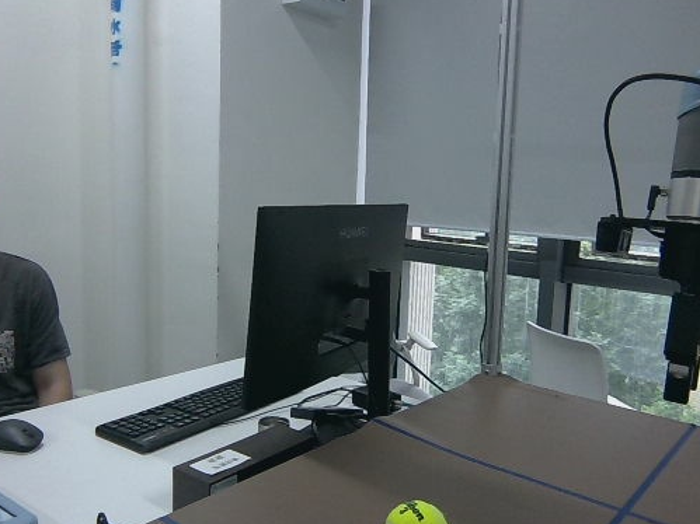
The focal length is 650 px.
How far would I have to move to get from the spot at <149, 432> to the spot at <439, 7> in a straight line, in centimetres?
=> 202.6
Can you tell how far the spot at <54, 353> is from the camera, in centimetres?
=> 158.5
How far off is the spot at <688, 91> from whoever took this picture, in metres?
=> 0.636
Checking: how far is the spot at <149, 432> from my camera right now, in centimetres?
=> 119.0
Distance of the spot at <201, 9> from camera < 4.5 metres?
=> yes
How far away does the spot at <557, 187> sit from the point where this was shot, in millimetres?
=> 2363
